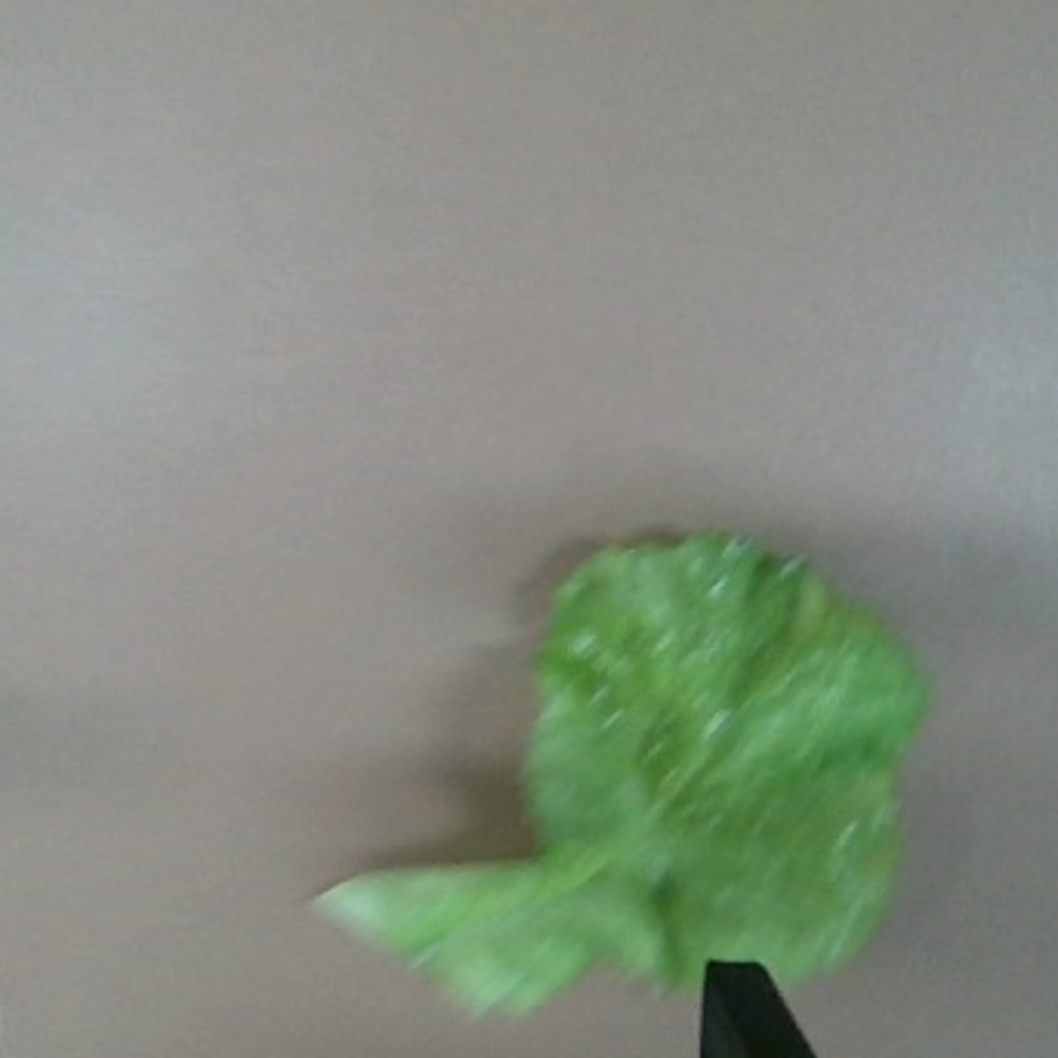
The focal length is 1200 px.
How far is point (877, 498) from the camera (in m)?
0.32
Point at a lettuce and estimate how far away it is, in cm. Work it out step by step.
Location: (707, 763)
Opposite edges: (520, 1014), (839, 595)
Span in pixels = √((839 − 520)² + (1014 − 595)²) = 527 px
True span ≈ 14.7 cm
Distance = focal length × true span / span in pixels = 1200 × 14.7 / 527 = 33.5 cm
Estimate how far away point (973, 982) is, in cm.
34.1
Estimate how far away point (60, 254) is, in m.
0.31
